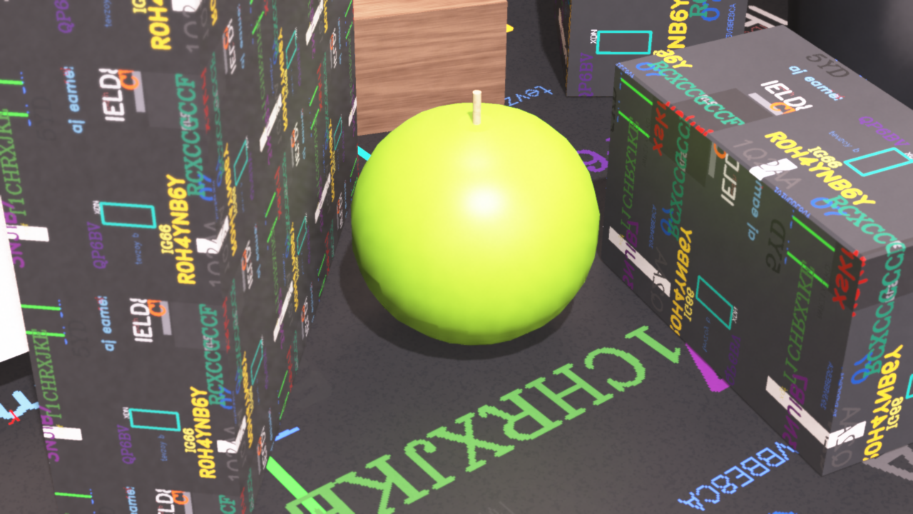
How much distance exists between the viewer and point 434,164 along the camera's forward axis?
1.469 ft

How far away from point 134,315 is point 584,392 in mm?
150

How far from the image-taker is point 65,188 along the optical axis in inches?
14.06

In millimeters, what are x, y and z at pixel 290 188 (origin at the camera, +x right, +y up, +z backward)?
(-47, 20, -443)

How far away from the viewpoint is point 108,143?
349 millimetres

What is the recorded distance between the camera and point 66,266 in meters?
0.370

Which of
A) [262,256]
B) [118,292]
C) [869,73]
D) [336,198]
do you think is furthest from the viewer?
[869,73]

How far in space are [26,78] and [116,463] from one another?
0.367 ft

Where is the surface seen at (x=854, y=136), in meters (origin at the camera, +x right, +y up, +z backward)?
(0.114, 0.034, -0.446)

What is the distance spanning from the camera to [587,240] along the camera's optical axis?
461 millimetres

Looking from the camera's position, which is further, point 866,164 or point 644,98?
point 644,98

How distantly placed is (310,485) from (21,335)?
4.08 inches

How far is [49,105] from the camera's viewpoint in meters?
0.345

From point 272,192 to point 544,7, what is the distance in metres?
0.300

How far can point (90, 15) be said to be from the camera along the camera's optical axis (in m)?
0.331

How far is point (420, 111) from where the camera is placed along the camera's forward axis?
0.595 m

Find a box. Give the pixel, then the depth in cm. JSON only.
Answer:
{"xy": [773, 231], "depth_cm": 42.8}

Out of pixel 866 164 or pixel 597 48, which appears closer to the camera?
pixel 866 164
